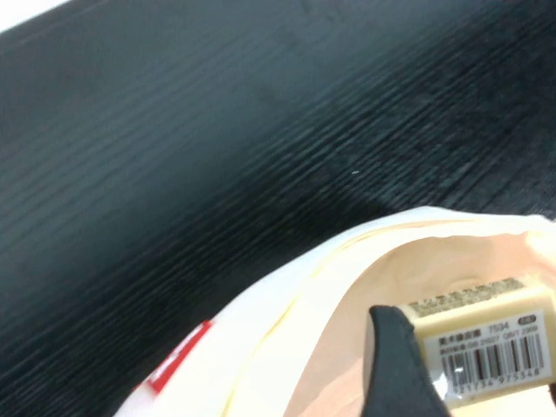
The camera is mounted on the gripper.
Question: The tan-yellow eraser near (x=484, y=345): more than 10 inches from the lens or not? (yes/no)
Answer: No

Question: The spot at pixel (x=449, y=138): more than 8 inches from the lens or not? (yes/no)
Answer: Yes

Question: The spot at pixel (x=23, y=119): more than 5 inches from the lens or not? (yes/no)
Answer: Yes

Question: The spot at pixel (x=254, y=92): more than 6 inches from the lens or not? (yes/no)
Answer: Yes

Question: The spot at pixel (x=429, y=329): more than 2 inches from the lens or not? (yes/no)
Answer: Yes

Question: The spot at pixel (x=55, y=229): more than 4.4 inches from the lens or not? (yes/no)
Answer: Yes

